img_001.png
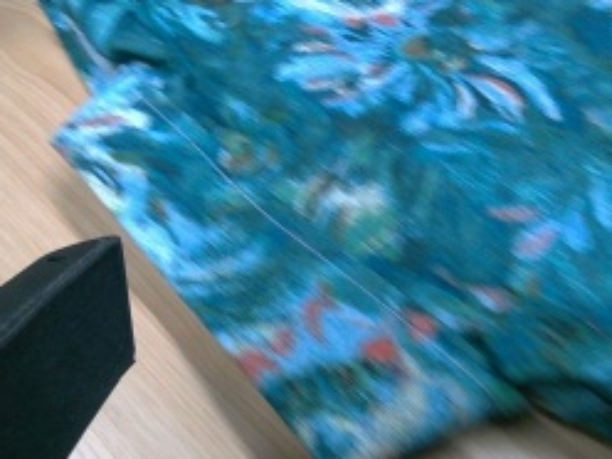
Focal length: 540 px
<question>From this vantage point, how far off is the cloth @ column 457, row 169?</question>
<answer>16.9 cm</answer>
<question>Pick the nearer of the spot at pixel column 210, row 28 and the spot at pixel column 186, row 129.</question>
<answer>The spot at pixel column 186, row 129</answer>
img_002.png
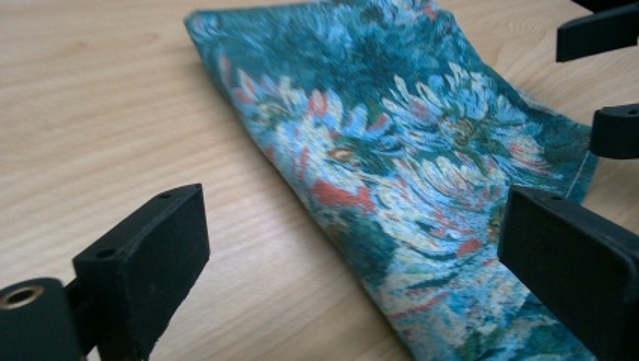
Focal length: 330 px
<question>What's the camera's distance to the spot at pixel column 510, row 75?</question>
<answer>28.0 cm</answer>
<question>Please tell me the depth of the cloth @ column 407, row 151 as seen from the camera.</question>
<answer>17.7 cm</answer>
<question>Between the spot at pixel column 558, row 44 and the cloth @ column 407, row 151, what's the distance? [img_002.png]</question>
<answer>13.3 cm</answer>
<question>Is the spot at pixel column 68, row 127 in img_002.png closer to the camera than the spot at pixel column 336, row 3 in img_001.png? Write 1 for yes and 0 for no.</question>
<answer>1</answer>
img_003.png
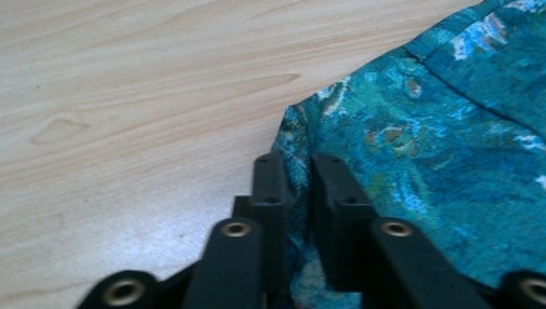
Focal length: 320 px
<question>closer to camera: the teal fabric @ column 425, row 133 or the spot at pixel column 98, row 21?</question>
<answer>The teal fabric @ column 425, row 133</answer>
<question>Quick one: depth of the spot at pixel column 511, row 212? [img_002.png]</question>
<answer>8.4 cm</answer>
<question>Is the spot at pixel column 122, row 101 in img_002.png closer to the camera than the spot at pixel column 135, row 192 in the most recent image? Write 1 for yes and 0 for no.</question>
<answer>0</answer>
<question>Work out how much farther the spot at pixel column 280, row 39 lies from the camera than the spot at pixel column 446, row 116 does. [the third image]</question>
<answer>4.2 cm</answer>
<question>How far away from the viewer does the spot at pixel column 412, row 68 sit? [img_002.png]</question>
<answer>22.6 cm</answer>
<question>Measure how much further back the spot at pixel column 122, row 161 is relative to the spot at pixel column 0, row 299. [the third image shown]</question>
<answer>2.7 cm</answer>
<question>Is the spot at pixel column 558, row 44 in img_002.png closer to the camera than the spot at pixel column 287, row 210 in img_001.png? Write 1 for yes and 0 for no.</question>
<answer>0</answer>
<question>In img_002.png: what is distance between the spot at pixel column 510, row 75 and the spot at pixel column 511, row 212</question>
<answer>24.8 cm</answer>
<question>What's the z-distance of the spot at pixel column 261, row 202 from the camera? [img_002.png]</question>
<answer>15.8 cm</answer>
